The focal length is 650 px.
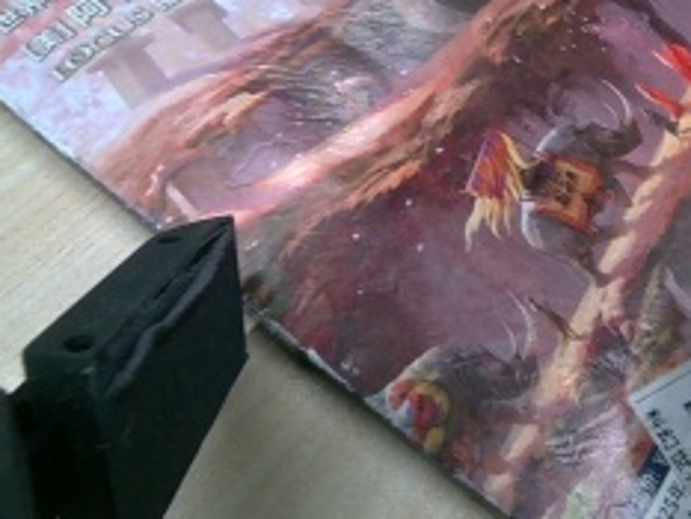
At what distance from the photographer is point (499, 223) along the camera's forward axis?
0.362ft

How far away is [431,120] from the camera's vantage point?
120mm

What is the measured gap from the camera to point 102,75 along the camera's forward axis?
0.432 ft

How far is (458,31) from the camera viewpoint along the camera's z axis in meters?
0.130

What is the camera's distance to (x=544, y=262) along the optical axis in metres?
0.107

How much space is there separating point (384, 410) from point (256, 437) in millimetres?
20

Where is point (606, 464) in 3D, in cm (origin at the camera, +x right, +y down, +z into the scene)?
(4.0, 3.1, 9.4)

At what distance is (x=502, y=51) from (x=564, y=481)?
0.082m

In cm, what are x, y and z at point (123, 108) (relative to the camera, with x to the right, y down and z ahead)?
(-4.2, -2.9, 12.9)

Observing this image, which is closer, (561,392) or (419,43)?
(561,392)

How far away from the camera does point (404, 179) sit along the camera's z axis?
4.53 inches

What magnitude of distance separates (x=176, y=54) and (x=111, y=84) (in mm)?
14

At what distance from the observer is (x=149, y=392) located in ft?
0.226

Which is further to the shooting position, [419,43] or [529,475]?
[419,43]

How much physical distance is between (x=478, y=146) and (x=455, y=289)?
0.095 ft

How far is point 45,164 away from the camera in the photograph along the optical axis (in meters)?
0.126

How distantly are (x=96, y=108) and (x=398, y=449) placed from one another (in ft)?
0.280

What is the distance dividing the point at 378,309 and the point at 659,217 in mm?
54

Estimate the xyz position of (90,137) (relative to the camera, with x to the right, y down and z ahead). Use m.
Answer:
(-0.047, -0.023, 0.127)

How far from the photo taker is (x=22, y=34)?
0.452ft

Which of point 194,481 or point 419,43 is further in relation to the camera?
point 419,43
